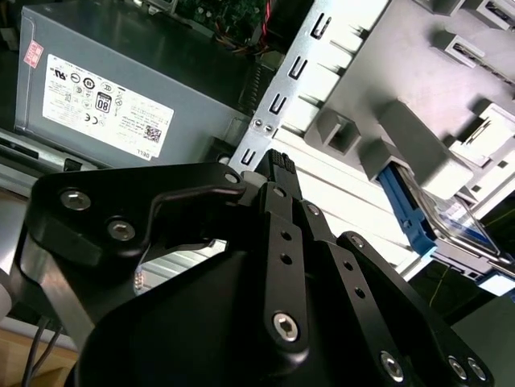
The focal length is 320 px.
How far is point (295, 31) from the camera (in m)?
0.170
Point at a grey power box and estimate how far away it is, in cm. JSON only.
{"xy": [124, 88], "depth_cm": 19.2}
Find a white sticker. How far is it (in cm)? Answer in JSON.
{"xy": [83, 101], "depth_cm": 19.8}
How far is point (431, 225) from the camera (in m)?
0.258
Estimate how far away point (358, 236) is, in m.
0.124
